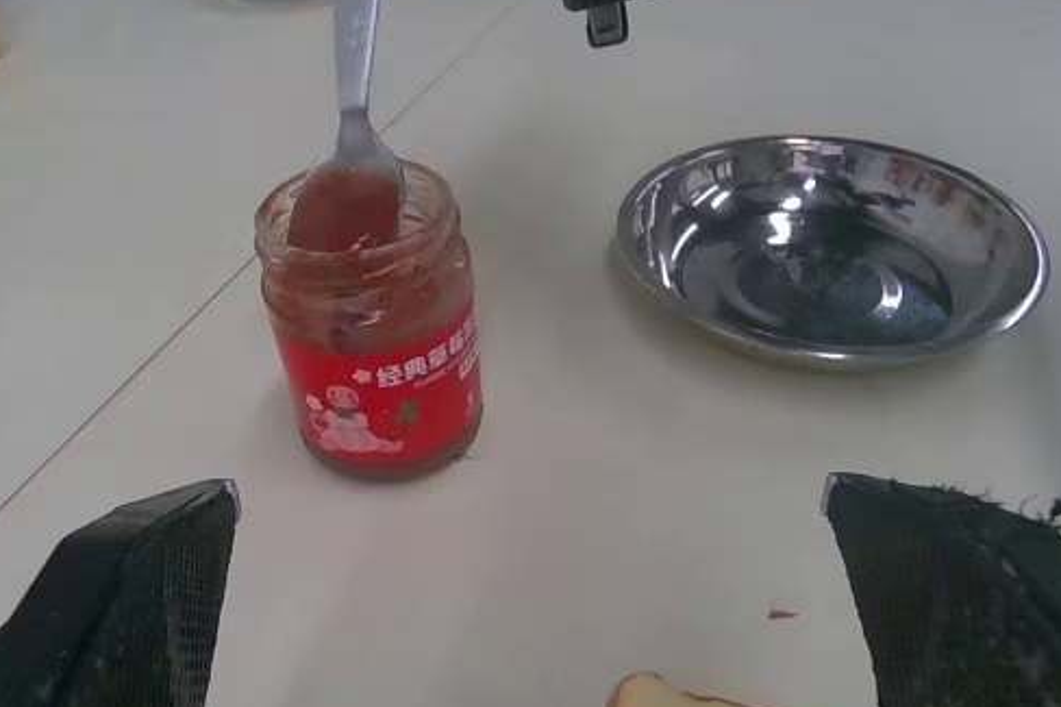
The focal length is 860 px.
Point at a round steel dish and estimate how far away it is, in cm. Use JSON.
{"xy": [818, 251], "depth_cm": 32.0}
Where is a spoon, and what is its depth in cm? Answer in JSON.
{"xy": [348, 196], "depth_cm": 21.9}
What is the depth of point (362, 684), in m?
0.216
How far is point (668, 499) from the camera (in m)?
0.249
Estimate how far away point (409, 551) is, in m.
0.245
